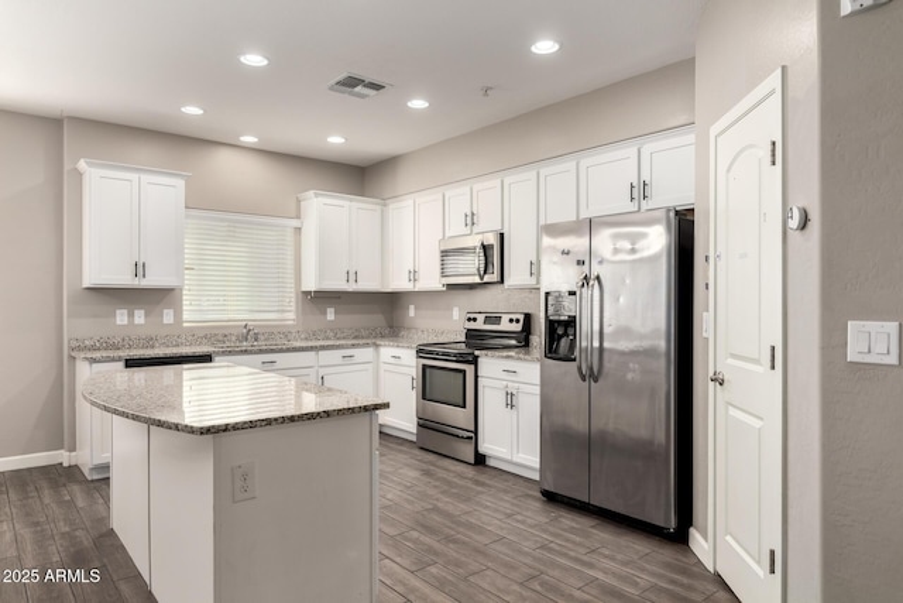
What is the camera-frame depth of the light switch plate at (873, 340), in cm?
162.5
